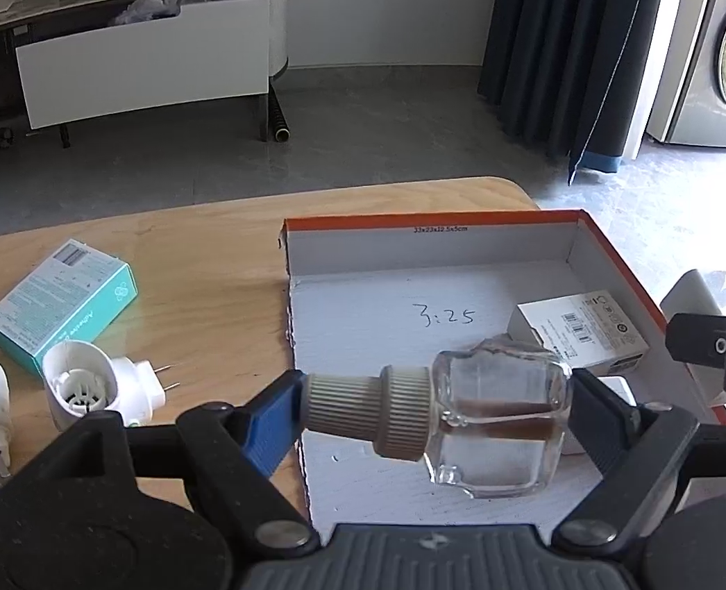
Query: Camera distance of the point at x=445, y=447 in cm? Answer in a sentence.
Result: Seen from the camera, the point at x=445, y=447 lies at a depth of 11.8 centimetres.
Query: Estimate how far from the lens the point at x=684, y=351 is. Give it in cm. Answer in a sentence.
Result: The point at x=684, y=351 sits 14.9 centimetres from the camera.
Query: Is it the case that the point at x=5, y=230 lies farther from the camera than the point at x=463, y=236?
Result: yep
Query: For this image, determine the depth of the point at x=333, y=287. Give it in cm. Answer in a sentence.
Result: The camera is separated from the point at x=333, y=287 by 36.0 centimetres.
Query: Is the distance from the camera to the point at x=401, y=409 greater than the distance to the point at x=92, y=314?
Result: nope
